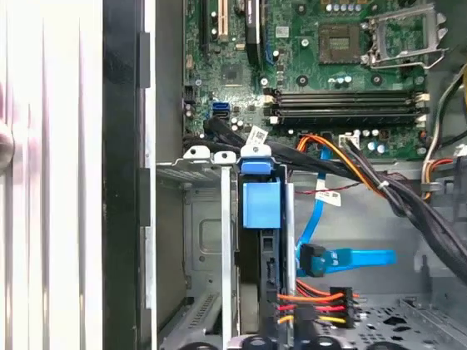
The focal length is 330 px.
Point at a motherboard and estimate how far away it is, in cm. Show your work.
Location: (333, 58)
Endpoints: (184, 75), (424, 75)
Span in pixels = 424 - 184 = 240 px
Actual span ≈ 24.5 cm
Distance = focal length × actual span / span in pixels = 330 × 24.5 / 240 = 33.7 cm
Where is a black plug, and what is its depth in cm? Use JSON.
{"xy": [341, 303], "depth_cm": 19.8}
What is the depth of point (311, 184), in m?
0.346
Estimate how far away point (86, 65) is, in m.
0.357
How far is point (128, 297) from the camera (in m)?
0.173
